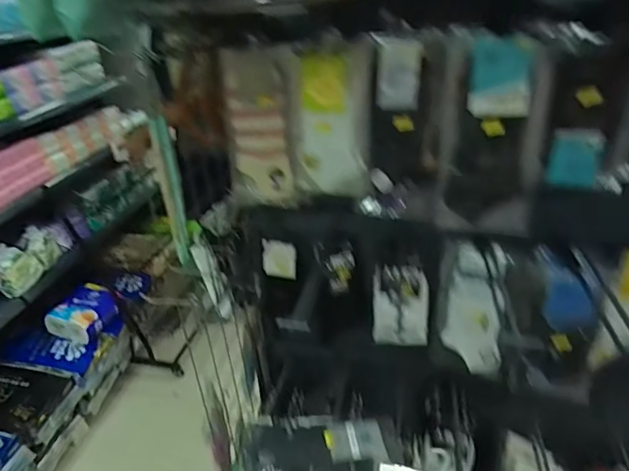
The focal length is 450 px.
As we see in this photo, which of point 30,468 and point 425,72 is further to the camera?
point 30,468

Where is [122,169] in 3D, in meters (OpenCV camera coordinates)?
(-1.053, -0.361, 2.396)

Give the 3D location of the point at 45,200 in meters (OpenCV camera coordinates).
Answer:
(-1.205, -0.158, 1.931)

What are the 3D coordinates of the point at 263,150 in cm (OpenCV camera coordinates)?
(-8.3, -13.5, 71.3)

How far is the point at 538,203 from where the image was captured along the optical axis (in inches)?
25.71

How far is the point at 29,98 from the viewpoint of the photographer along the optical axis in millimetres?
1786

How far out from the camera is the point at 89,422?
6.466ft

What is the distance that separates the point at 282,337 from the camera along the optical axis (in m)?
1.048

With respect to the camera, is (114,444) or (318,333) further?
(114,444)

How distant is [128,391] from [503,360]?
1.932 metres

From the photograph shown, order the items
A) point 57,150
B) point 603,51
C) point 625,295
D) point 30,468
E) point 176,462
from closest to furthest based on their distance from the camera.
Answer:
point 603,51 → point 625,295 → point 30,468 → point 57,150 → point 176,462

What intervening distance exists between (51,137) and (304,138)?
69.77 inches

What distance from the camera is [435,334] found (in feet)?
2.852

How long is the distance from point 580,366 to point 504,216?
31.2cm

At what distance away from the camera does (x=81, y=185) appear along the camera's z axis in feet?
7.073

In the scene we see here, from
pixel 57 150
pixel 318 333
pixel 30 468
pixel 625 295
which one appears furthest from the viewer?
pixel 57 150

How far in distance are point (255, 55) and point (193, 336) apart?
206.1 centimetres

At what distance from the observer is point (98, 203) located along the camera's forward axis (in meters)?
2.212

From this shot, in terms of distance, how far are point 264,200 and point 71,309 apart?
1.681 meters

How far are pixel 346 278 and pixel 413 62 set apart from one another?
0.418 metres

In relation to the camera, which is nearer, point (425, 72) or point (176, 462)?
point (425, 72)

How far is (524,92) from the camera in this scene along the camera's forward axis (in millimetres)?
569

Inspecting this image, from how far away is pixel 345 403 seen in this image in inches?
36.25
